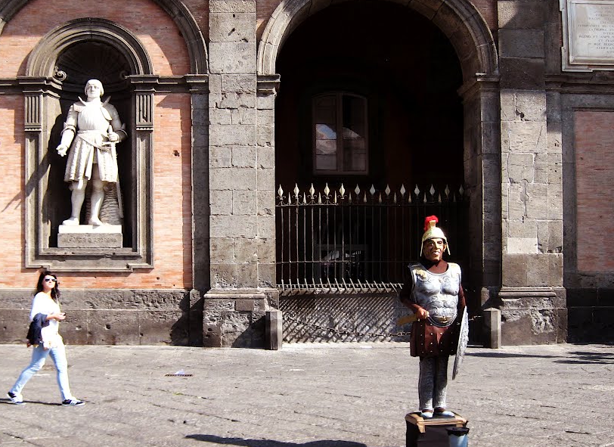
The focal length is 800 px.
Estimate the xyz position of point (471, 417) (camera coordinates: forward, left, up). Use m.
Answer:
(6.88, -1.41, -1.66)

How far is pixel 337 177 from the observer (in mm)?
16862

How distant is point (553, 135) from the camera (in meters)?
12.3

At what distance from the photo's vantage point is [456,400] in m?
7.66

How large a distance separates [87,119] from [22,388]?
5212 millimetres

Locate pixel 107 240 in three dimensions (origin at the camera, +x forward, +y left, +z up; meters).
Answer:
(12.18, 2.99, -0.26)

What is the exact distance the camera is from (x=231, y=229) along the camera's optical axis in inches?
471

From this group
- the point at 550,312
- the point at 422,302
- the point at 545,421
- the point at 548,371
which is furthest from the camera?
the point at 550,312

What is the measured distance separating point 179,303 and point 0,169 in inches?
133

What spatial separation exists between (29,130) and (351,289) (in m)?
5.45

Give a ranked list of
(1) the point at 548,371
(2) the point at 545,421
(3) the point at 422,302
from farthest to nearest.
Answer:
1. (1) the point at 548,371
2. (2) the point at 545,421
3. (3) the point at 422,302

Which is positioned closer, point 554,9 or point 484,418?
point 484,418

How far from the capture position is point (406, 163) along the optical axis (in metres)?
17.1

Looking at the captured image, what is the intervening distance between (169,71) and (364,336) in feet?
16.8

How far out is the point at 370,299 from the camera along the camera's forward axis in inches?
502

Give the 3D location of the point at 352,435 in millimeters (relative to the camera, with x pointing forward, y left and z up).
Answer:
(6218, -353, -1629)

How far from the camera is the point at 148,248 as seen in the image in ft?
39.7

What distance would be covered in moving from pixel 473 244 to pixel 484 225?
0.54m

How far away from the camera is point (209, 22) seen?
12029 millimetres

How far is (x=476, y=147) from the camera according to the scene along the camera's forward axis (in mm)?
12446

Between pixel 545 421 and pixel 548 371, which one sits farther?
pixel 548 371

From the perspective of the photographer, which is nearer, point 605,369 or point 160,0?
point 605,369

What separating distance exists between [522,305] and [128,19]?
289 inches
